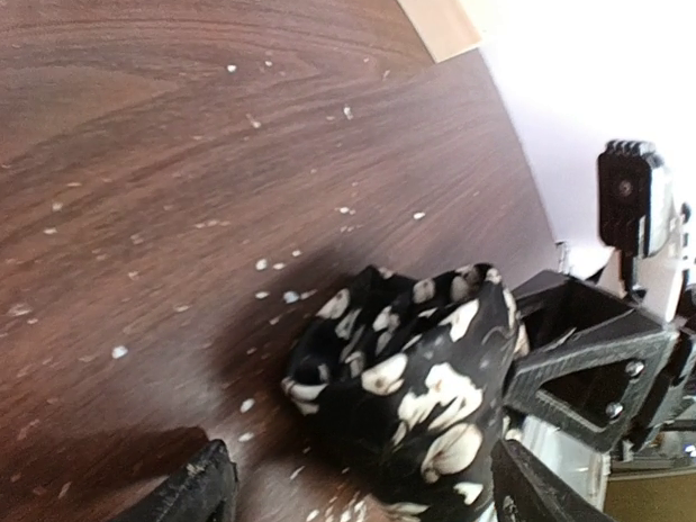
Who is nearer to the camera, the point at [584, 462] or the point at [389, 12]?
Answer:
point at [389, 12]
whats closer to the camera the point at [580, 95] or the point at [132, 415]
Answer:
point at [132, 415]
farther from camera: the point at [166, 358] or the point at [641, 284]?
Answer:
point at [641, 284]
Quick check: how far is the point at [584, 462] from the point at [127, 92]? Measure in cm. Number only.
Answer:
62.7
